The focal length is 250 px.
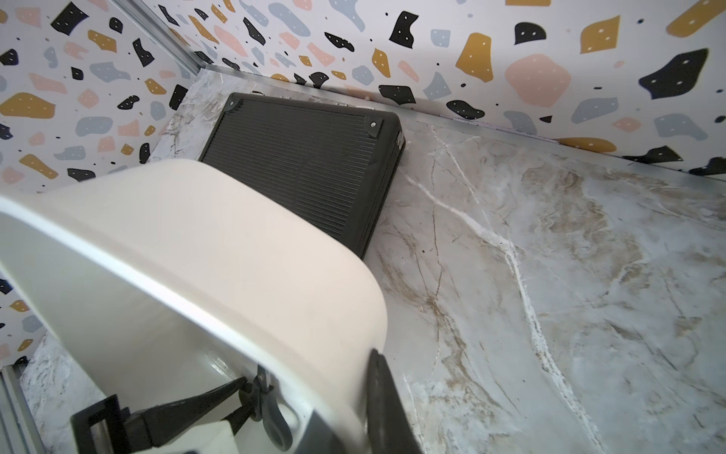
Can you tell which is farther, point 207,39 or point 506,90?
point 207,39

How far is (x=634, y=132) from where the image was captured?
0.25m

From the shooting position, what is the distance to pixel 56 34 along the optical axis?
443 millimetres

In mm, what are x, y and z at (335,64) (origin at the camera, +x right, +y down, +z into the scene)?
(-33, -230, 389)

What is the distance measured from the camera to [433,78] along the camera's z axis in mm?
322

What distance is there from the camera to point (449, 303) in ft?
0.93

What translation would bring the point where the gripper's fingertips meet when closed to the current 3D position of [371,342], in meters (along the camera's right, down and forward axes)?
(0.004, -0.012, -0.006)

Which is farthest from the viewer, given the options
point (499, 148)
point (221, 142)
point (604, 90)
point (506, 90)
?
point (221, 142)

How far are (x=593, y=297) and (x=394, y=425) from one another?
281 mm

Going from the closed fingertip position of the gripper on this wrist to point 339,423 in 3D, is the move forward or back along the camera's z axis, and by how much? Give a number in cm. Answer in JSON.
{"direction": "back", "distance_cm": 3.3}

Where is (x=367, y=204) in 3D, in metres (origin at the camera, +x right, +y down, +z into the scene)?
(0.011, -0.022, 0.290)

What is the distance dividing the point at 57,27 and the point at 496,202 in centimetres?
75.7

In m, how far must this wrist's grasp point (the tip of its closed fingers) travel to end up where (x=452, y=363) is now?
0.21

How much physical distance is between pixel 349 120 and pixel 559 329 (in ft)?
1.00

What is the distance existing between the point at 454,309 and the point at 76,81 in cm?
74.9

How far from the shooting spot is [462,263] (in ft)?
0.95

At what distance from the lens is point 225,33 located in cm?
45.7

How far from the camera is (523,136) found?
0.32m

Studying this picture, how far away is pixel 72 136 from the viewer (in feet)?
1.65

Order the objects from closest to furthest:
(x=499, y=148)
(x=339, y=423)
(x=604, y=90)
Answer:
(x=339, y=423), (x=604, y=90), (x=499, y=148)

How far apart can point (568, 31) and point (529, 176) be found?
0.418ft

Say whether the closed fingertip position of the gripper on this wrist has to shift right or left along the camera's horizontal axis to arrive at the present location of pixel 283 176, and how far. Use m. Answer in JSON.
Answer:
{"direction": "left", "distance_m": 0.098}

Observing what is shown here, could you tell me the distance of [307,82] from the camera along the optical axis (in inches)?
18.32

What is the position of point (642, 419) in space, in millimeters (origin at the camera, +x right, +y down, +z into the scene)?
(236, 150, 210)

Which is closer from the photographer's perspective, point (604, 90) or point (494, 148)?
point (604, 90)

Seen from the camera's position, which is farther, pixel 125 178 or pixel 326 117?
pixel 326 117

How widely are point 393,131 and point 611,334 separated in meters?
0.28
